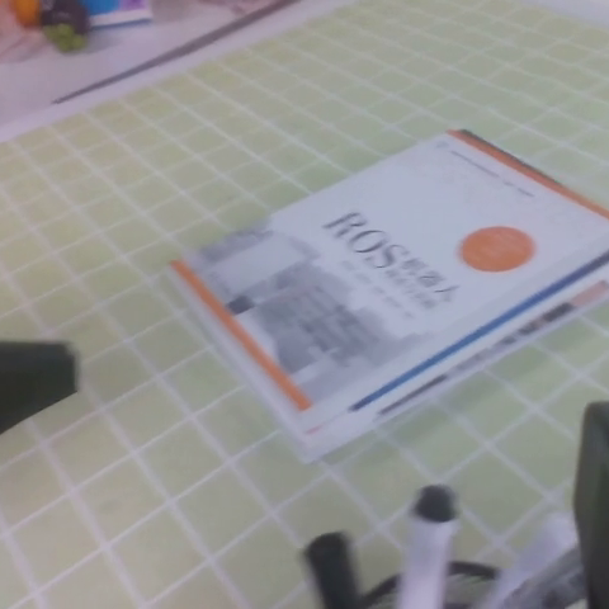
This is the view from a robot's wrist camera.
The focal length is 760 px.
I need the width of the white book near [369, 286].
roughly 27.1cm
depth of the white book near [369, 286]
roughly 50.5cm
